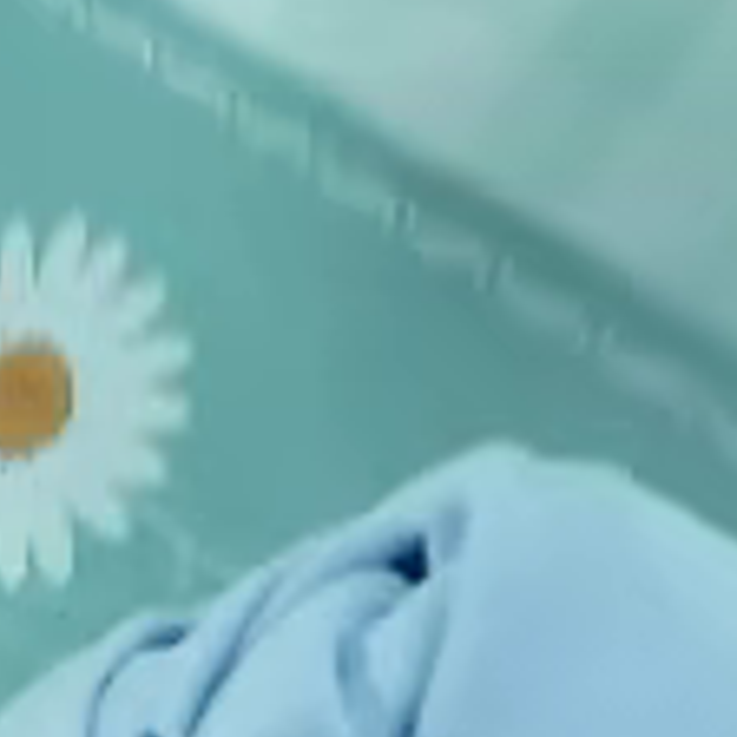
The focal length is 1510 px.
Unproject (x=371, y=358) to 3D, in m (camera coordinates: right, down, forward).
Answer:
(0.001, -0.003, 0.415)

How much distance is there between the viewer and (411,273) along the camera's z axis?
424mm

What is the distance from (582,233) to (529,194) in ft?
0.063

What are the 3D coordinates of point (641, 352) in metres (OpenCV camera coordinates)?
(0.070, -0.004, 0.405)

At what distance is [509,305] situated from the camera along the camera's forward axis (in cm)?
41.7

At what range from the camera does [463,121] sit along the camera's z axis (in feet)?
1.448

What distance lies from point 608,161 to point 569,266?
29mm

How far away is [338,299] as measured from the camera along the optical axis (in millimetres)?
423

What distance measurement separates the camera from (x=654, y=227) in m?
0.413

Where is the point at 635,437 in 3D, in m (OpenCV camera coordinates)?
(0.068, 0.018, 0.398)

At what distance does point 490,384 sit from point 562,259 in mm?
40

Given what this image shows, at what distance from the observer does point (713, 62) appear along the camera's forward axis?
0.416m

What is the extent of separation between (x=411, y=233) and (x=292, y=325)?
42 mm

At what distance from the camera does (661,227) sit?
0.412 meters

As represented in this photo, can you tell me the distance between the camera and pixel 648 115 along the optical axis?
16.55 inches

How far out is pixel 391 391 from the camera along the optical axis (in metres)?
0.410

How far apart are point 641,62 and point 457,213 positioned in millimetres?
60

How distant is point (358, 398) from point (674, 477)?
8.4 centimetres
